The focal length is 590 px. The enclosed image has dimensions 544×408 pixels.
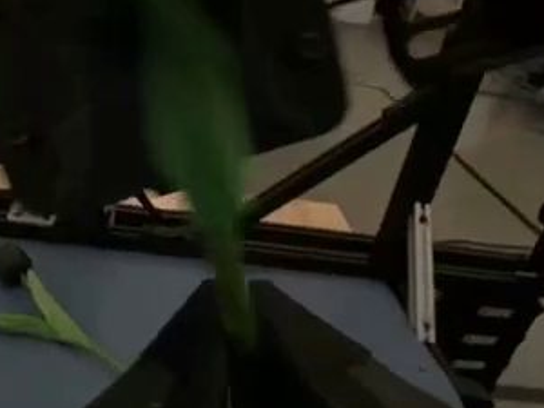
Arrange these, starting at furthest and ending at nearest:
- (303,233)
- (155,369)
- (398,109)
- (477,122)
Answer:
(477,122)
(303,233)
(398,109)
(155,369)

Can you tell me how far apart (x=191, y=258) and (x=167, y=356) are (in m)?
0.599

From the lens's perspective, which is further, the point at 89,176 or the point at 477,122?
the point at 477,122

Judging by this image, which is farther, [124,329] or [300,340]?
[124,329]

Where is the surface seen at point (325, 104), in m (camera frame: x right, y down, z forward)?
(0.010, -0.021, 0.125)

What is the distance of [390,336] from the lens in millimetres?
629

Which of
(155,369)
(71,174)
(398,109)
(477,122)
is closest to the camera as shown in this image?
(155,369)

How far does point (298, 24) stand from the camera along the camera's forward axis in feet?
0.391

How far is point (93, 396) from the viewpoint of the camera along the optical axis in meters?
0.453

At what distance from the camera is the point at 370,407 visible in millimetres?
64

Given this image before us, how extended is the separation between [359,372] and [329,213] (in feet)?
2.529

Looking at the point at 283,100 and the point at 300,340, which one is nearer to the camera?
the point at 300,340

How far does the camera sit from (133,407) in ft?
0.197

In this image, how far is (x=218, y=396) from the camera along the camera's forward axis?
0.067 m

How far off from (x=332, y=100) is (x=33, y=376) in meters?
0.422

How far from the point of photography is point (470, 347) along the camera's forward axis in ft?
2.596

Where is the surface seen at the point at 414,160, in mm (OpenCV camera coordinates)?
(152, -47, 669)

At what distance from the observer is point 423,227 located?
0.683m

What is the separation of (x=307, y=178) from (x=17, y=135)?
0.547 m

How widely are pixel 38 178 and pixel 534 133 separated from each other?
4.916 meters

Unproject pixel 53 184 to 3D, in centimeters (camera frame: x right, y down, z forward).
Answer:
(-4.4, -0.4, 11.4)

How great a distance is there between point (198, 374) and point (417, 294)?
0.619 metres

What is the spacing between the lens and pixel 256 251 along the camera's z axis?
685 mm
